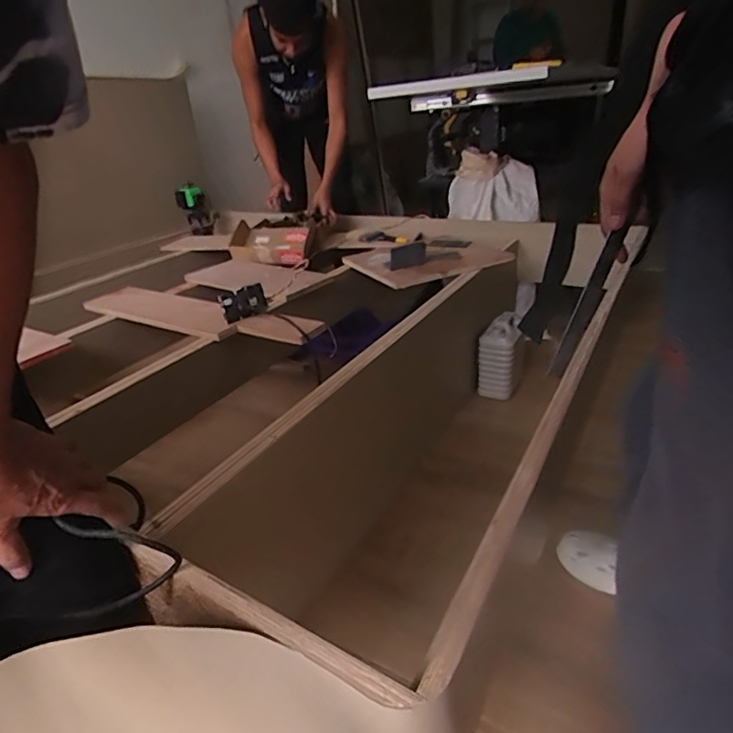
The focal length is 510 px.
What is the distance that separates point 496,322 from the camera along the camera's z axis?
1492 mm

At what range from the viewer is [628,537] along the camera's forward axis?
1.561 feet

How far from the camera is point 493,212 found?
172.0cm

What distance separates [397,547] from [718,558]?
803mm

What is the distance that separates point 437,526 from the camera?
3.842 ft

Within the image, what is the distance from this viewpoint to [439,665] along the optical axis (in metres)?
0.40

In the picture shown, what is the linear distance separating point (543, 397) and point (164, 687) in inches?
55.18

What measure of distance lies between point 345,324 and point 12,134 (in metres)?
1.61

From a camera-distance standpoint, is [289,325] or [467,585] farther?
[289,325]

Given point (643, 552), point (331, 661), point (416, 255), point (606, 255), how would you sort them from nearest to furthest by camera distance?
point (331, 661) < point (643, 552) < point (606, 255) < point (416, 255)

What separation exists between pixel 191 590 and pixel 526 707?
0.57 m

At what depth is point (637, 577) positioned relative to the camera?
473 millimetres

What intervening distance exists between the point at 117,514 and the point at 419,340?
4.090 feet

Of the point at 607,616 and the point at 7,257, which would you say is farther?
the point at 607,616

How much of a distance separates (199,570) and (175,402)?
2.415 ft

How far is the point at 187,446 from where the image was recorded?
148.6cm

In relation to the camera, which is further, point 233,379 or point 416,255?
point 416,255

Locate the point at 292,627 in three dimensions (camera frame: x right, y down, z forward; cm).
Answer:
(-6.6, 23.1, 45.1)

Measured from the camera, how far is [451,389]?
157.9 cm

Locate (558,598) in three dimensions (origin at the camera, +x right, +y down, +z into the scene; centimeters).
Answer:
(35.3, 42.6, 93.5)

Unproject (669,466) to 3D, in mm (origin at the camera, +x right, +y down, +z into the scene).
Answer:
(239, 79, 401)

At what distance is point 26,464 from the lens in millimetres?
449

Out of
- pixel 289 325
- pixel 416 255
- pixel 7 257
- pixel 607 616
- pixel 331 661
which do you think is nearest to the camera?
pixel 7 257
